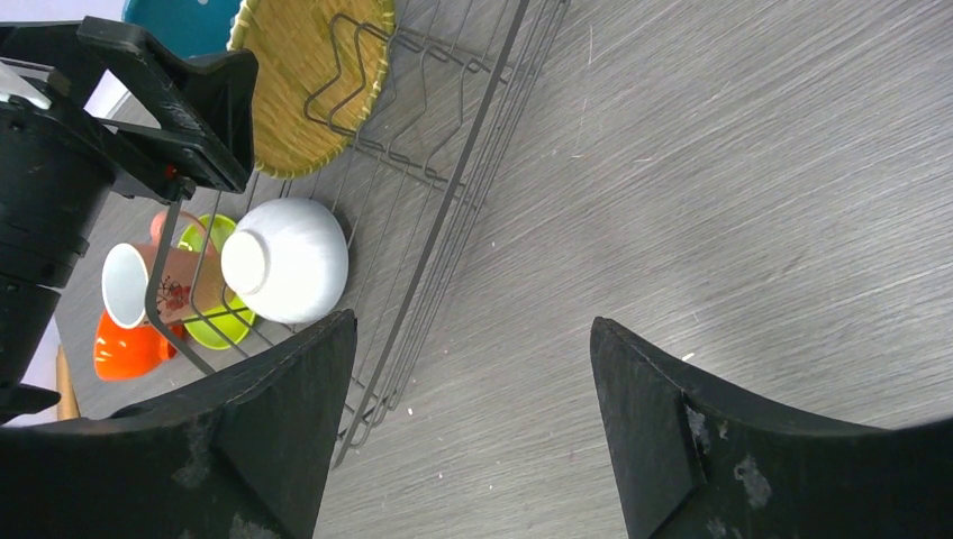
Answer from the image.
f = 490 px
> Please compare the blue plate located at column 190, row 23 and the small lime-green plate located at column 190, row 236 and say which is nearer to the camera.
the blue plate
> Which one is farther, camera-wise: the orange bowl located at column 130, row 350 or the white bowl located at column 286, row 246?
the orange bowl
> Set the gripper width for the white bowl located at column 286, row 246: how wide is it, in cm? Don't use digits.
ten centimetres
> Looking at this photo, what's the depth of the pink mug, in cm? Don't use digits.
forty-six centimetres
